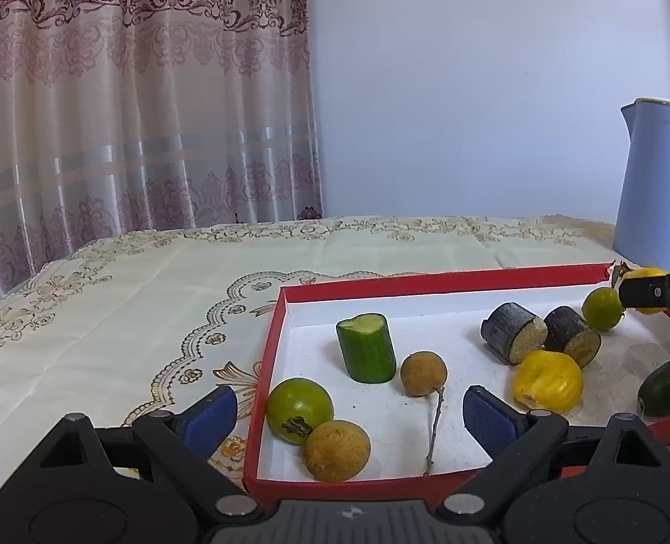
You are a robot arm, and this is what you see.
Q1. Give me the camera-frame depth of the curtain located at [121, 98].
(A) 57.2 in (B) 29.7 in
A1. (B)

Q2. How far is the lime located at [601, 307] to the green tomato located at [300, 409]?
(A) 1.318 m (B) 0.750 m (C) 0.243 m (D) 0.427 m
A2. (C)

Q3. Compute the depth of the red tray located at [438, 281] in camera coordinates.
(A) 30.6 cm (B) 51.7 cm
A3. (A)

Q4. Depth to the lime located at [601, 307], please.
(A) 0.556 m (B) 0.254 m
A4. (B)

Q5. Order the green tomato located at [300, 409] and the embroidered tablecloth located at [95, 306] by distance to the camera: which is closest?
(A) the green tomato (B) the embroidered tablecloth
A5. (A)

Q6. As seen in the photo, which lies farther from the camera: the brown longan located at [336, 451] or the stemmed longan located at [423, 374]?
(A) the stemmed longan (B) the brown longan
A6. (A)

